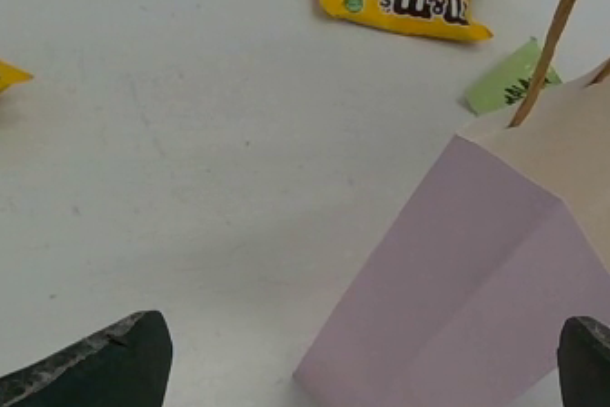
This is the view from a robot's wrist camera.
- end effector lateral offset to the lime-green packet: 9.4 cm to the right
- jaw tips to the lime-green packet forward along the tool axis: 37.0 cm
- side shift to align with the bag located at <554, 211>: 5.9 cm to the right
- the bag located at <554, 211> forward distance from tips along the tool axis: 7.2 cm
